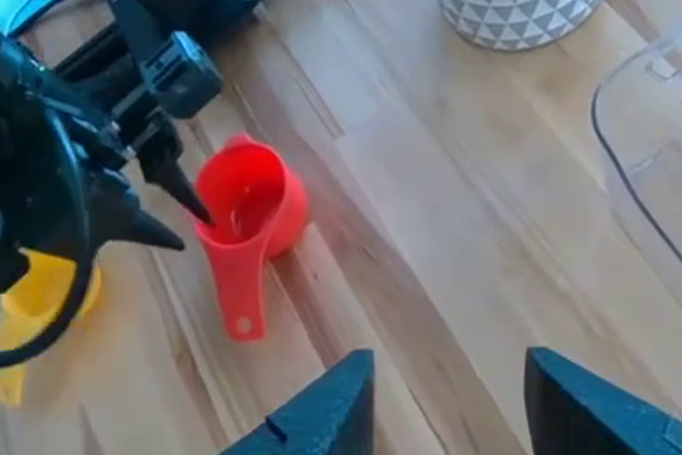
With respect to the gripper tips, the lateral displacement of the red cup near (249, 188) is 126 mm to the left.
Ignoring sideways offset, the red cup near (249, 188) is ahead of the fingertips along the gripper's pointing direction by 326 mm.
